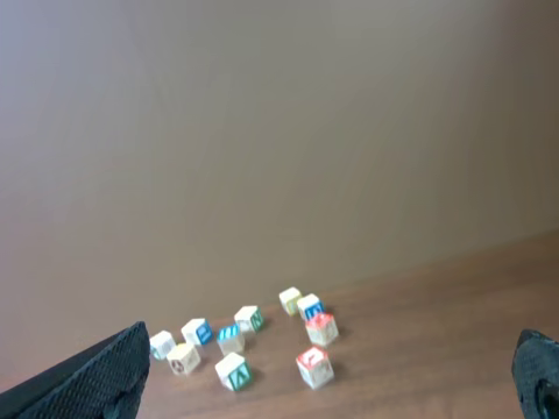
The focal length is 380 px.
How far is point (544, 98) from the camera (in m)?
0.581
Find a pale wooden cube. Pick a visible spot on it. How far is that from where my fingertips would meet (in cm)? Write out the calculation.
Where the fingertips would meet: pixel (331, 347), depth ~ 9.5 cm
Pale wooden cube: pixel (313, 362), depth ~ 44.0 cm
Forward = object depth - fingertip depth = 44.0 - 9.5 = 34.5 cm
Right of the fingertips ~ -2.1 cm
Down from the fingertips ~ 14.5 cm
Distance = sqrt(forward**2 + right**2 + down**2) = sqrt(34.5**2 + (-2.1)**2 + 14.5**2) = 37.5 cm
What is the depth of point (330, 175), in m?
0.611
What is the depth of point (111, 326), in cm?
68.9
